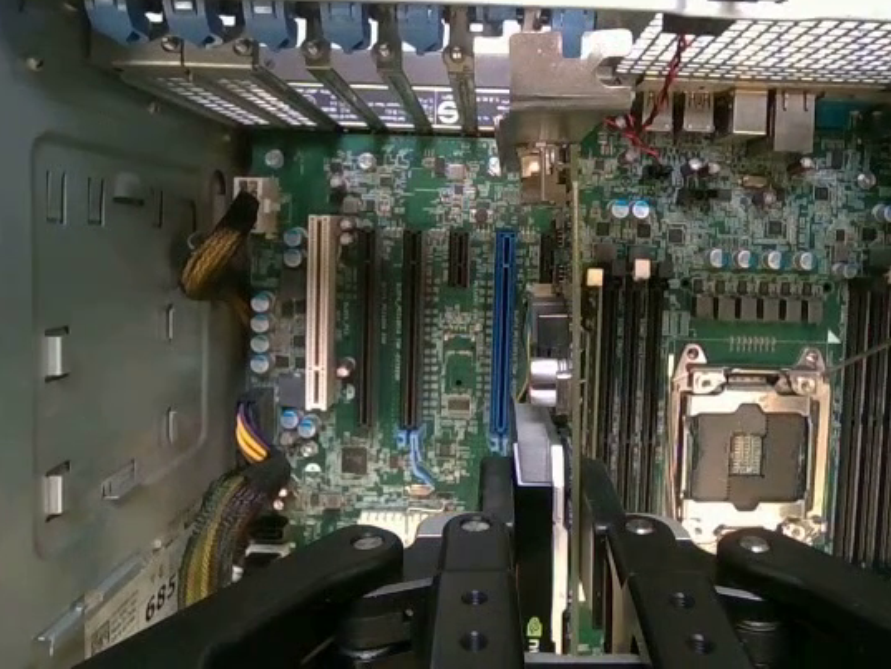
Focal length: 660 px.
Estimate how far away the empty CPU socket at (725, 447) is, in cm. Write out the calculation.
Real size ≈ 7.4 cm
Opposite edges: (669, 445), (827, 451)
Apparent size = √((827 - 669)² + (451 - 445)²) = 158 px
Distance from the camera = focal length × real size / apparent size = 660 × 7.4 / 158 = 30.9 cm
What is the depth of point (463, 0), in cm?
14.4
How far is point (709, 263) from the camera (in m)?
0.295
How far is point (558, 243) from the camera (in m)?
0.292
